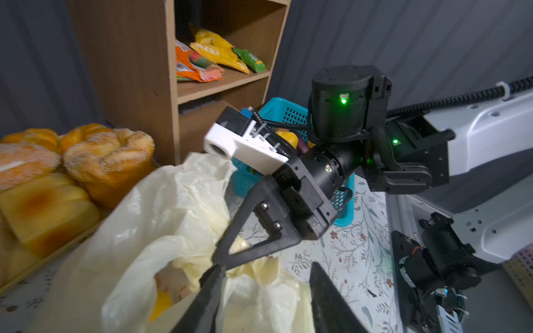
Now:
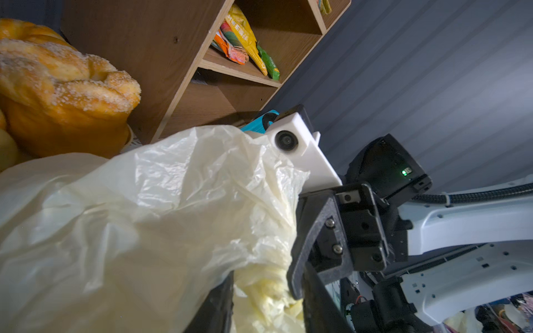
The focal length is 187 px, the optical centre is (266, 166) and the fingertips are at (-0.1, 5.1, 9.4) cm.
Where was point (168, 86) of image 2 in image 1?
[167, 127]
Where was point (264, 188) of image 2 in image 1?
[191, 200]
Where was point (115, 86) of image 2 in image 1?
[133, 145]
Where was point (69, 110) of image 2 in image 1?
[112, 174]
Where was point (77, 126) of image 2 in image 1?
[120, 182]
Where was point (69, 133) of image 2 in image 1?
[118, 188]
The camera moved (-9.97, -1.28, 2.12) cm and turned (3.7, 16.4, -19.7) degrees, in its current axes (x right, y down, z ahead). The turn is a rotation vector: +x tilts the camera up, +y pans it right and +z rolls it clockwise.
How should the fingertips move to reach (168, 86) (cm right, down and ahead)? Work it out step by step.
In image 1: (167, 127)
Lens distortion: small
With the camera's turn undone = (167, 127) rotated by (-3.7, -16.4, 19.7) degrees = (111, 85)
Parallax in x = 111 - 168 = -57 px
Pixels from centre = 111 - 266 = -155 px
Depth = (focal length × move right - pixels from centre × move ahead) / parallax = (187 × (-9.97) - (-155) × 2.12) / (-57) = (-1864.39 - (-328.6)) / (-57) = -1535.79 / (-57) = 26.9 cm
Right of the camera ≈ -14.3 cm
Down from the camera ≈ -10.7 cm
From the fingertips = (right, down, depth) - fingertips = (-14.3, -10.7, 26.9) - (-0.1, 5.1, 9.4) = (-14.2, -15.8, 17.5) cm
Would closing now pinch that exact spot? no
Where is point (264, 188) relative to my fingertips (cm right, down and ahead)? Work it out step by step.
In image 1: (191, 200)
Lens distortion: small
With the camera's turn undone = (191, 200) rotated by (-3.7, -16.4, 19.7) degrees = (107, 177)
Parallax in x = 107 - 264 = -157 px
Pixels from centre = 107 - 266 = -159 px
Depth = (focal length × move right - pixels from centre × move ahead) / parallax = (187 × (-9.97) - (-159) × 2.12) / (-157) = (-1864.39 - (-337.08)) / (-157) = -1527.31 / (-157) = 9.7 cm
Right of the camera = (x - centre x) × depth / focal length = (264 - 266) × 9.7 / 187 = -0.1 cm
Down from the camera = (y - centre y) × depth / focal length = (188 - 166) × 9.7 / 187 = 1.1 cm
From the fingertips = (right, down, depth) - fingertips = (-0.1, 1.1, 9.7) - (-0.1, 5.1, 9.4) = (0.0, -4.0, 0.3) cm
Would closing now pinch that exact spot? no
